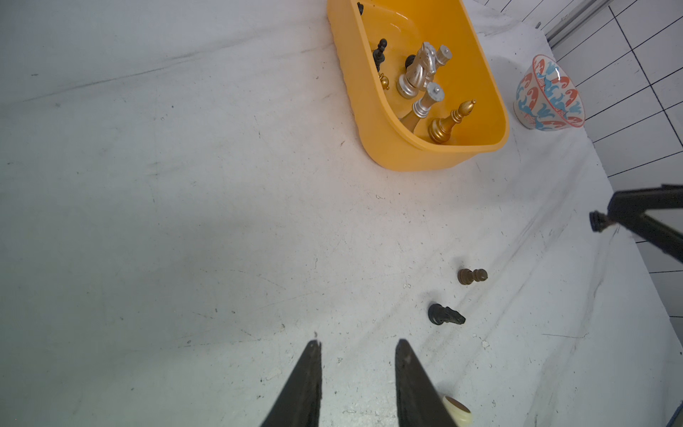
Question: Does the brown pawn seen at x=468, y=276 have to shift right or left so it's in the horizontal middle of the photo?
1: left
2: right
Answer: 1

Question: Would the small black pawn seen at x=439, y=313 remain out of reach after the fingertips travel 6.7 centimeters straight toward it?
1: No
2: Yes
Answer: 2

